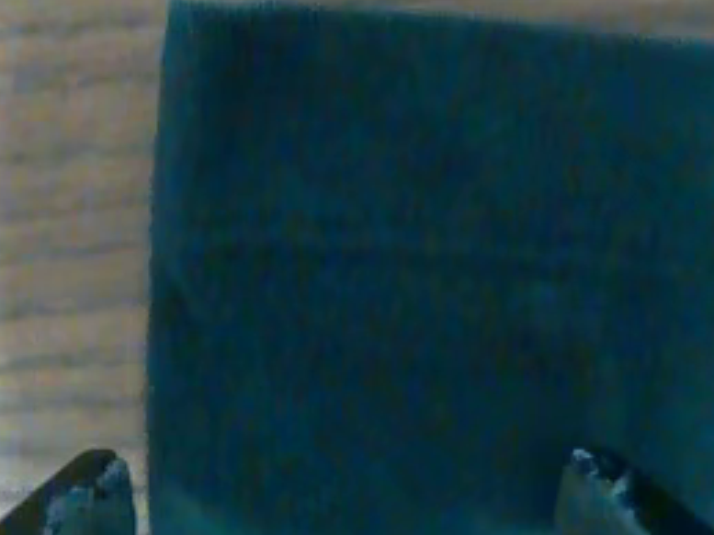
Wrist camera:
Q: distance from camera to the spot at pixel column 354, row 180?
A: 9.7 cm
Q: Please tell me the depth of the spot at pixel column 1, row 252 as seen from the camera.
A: 10.3 cm
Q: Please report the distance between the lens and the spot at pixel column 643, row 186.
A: 9.5 cm
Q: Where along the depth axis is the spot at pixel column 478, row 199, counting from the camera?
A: 9.7 cm
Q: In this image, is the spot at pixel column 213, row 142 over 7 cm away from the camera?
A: yes
